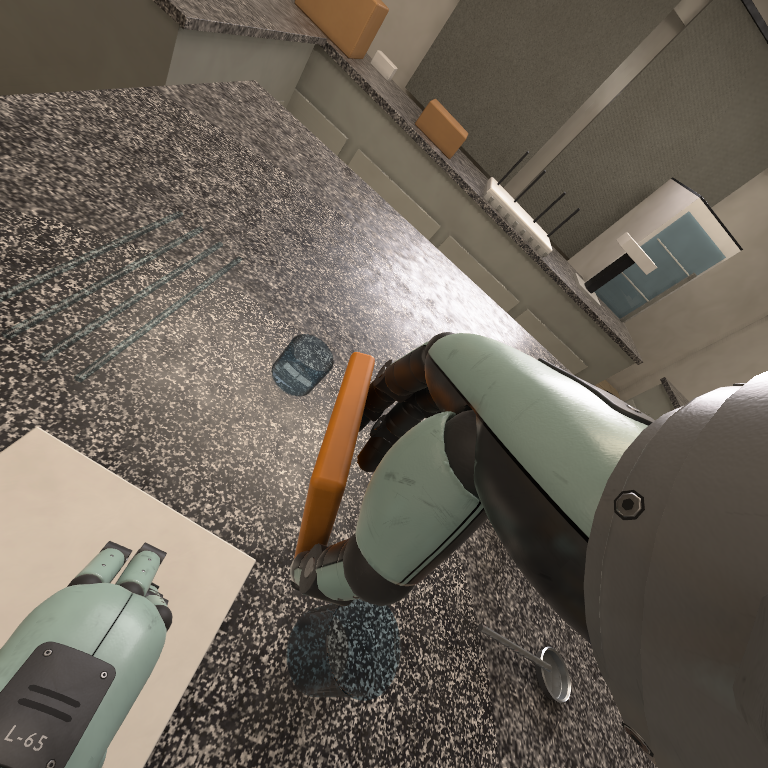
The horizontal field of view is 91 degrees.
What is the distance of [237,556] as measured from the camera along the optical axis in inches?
21.54

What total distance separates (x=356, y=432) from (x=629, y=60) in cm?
500.7

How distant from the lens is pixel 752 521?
0.035 meters

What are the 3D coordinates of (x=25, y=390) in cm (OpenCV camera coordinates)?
(-47.8, 0.9, 50.2)

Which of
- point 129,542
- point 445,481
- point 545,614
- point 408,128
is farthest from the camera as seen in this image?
point 408,128

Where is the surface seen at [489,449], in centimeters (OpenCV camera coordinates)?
(2.2, 1.4, 7.8)

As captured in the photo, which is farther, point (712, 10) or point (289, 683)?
point (712, 10)

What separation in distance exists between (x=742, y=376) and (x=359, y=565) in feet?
19.437

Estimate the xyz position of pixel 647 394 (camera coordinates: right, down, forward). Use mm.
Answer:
(2684, 107, 3837)

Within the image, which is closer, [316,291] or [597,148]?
[316,291]

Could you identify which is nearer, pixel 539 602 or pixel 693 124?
pixel 539 602

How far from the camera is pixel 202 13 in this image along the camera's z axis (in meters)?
1.447

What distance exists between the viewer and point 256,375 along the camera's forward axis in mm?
742

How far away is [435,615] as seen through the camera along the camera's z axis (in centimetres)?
70.4

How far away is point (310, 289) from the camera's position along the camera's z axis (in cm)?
99.1

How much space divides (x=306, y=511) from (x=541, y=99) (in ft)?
15.374

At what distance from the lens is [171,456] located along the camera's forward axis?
1.868 ft

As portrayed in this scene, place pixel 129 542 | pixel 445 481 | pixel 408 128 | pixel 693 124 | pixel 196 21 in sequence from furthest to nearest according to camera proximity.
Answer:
1. pixel 693 124
2. pixel 408 128
3. pixel 196 21
4. pixel 129 542
5. pixel 445 481

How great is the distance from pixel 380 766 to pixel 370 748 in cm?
2.6

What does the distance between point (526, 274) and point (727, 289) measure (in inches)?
124.56

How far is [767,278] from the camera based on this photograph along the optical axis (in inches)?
169.38

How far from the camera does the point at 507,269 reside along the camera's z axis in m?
3.175

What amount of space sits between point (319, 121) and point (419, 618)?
3201 millimetres
